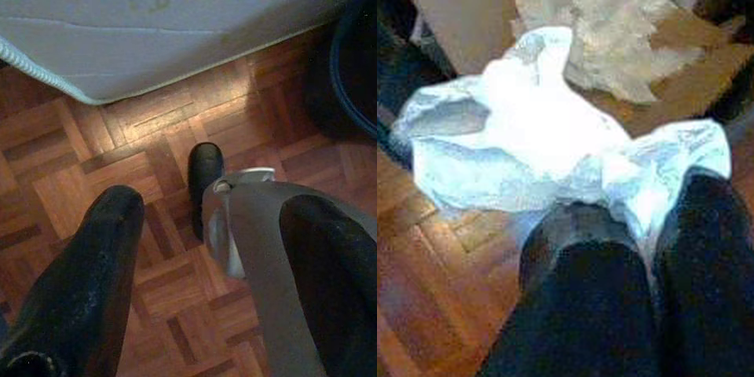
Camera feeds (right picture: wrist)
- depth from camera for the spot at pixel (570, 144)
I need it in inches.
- around 3.7 inches
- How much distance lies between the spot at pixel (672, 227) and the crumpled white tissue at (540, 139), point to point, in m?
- around 0.024 meters
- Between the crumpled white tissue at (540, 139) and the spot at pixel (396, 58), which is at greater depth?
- the spot at pixel (396, 58)
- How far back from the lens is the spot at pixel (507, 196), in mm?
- around 92 millimeters
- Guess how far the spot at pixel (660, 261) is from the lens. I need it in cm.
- around 7.5 centimeters
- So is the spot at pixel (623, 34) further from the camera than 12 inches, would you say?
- yep
